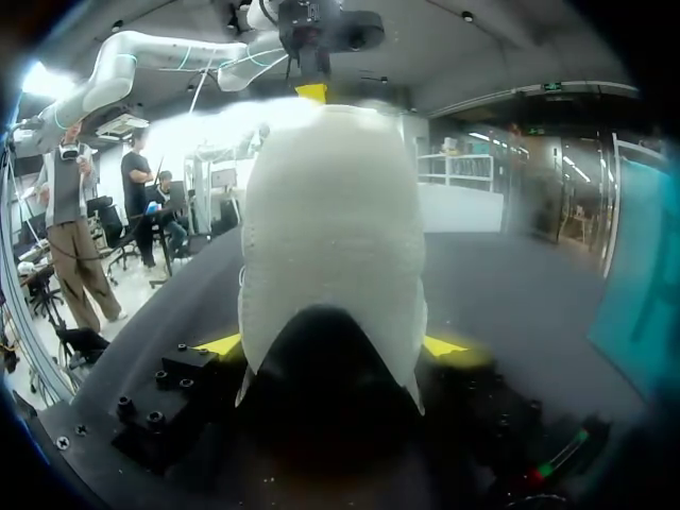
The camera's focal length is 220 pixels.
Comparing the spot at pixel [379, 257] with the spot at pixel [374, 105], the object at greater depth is the spot at pixel [374, 105].
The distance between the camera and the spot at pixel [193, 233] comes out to 185 cm.
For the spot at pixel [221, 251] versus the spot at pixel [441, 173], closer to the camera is the spot at pixel [221, 251].
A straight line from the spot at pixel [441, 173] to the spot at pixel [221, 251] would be 473 cm long.
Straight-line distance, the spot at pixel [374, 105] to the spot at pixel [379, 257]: 522 cm.
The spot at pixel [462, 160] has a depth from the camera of 320 cm.
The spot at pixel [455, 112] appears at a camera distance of 352 cm.
